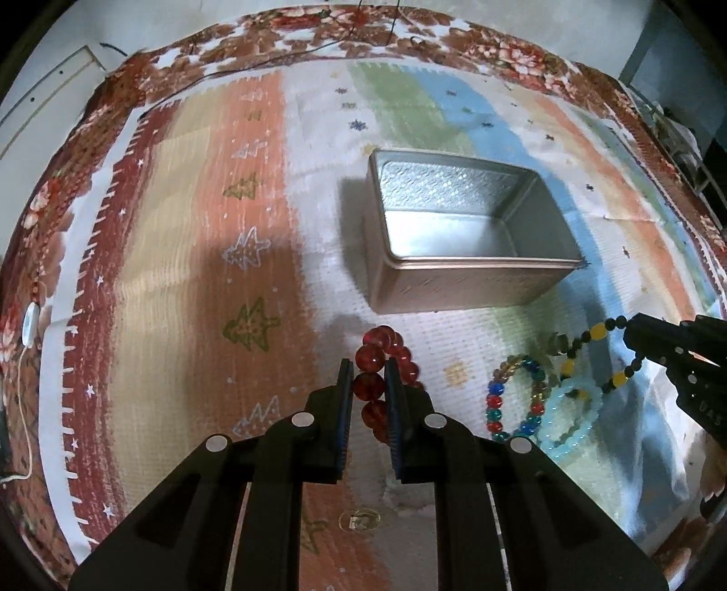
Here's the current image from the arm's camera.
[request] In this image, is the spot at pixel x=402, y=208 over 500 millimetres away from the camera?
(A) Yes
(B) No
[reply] (B)
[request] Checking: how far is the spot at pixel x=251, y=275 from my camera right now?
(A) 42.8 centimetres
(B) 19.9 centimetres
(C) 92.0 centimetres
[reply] (B)
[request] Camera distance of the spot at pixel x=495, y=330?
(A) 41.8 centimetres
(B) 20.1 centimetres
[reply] (B)
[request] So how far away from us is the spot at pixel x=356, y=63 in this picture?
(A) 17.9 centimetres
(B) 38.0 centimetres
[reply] (B)
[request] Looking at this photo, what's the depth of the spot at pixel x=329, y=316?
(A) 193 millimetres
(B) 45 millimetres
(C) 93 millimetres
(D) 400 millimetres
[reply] (A)
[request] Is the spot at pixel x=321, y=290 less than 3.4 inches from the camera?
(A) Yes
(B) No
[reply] (B)
